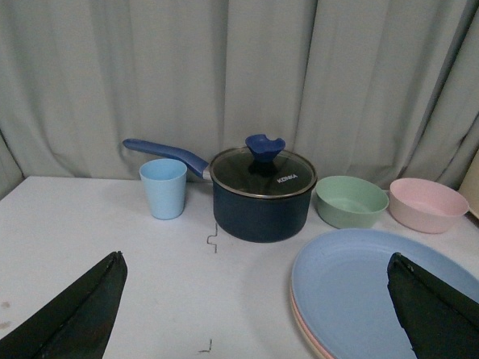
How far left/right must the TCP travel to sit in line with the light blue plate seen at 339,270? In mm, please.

154 millimetres to the right

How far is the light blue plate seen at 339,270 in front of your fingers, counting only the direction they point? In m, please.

0.244 metres

